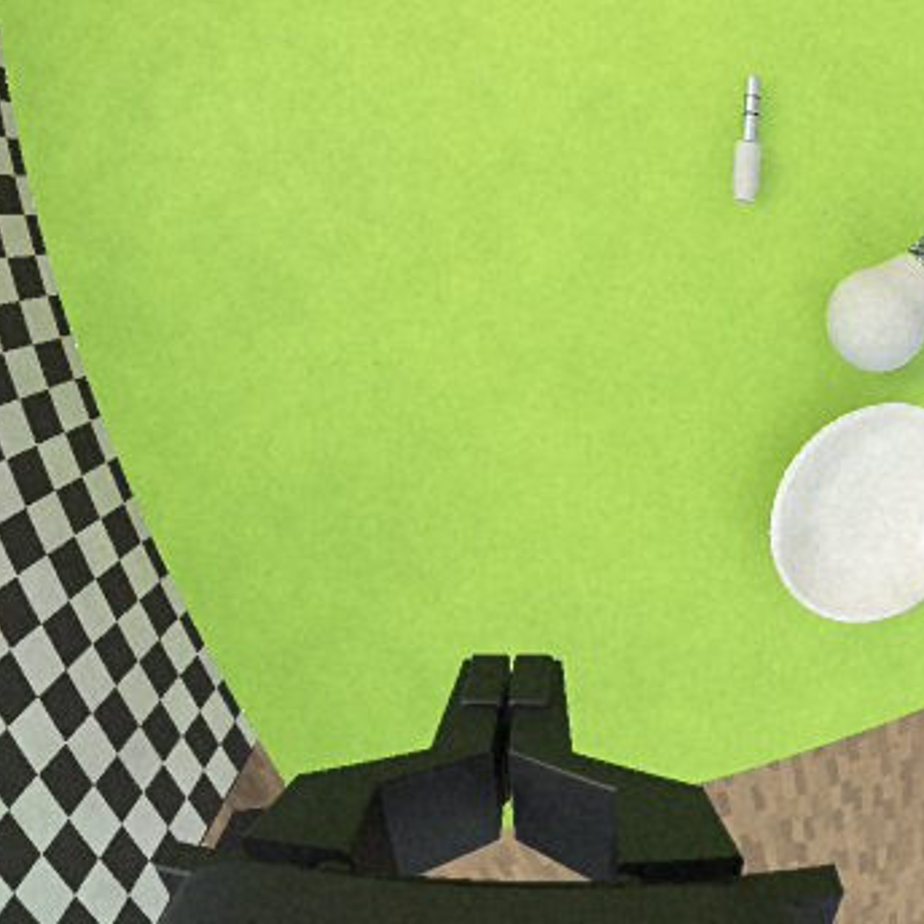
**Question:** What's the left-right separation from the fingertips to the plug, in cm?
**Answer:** 8.2 right

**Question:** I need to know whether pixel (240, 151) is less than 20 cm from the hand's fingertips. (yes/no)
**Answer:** no

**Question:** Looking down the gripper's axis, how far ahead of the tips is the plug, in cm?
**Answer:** 18.7

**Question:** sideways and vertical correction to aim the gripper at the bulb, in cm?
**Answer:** 13.8 right, then 6.3 up

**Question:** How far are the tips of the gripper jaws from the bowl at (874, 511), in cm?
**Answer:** 24.8

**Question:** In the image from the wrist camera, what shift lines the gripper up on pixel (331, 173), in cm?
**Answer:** 9.3 left, then 11.2 up

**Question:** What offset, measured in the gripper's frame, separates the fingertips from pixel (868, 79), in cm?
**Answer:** 14.1 right, then 15.9 up, then 20.0 forward

